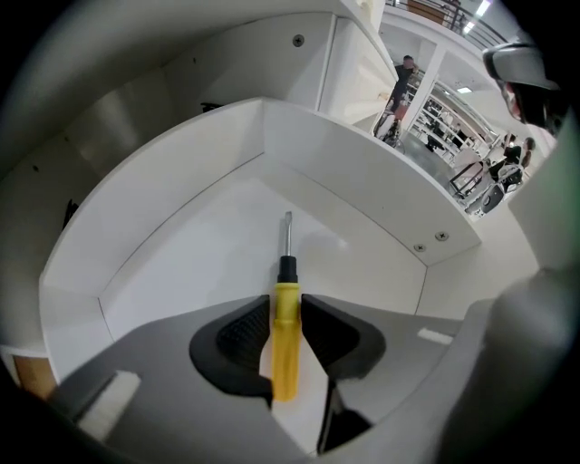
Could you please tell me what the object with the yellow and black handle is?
A screwdriver
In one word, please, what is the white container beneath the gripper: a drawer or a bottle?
Drawer
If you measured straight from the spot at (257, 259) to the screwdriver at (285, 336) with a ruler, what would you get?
68 millimeters
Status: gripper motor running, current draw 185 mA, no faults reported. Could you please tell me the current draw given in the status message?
The reported current draw is 185 mA.
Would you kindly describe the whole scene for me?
A gripper with black fingertips is holding a yellow-handled screwdriver over a white, open drawer. In the background at the upper right, there is a bright indoor space with a few people and a wheelchair.
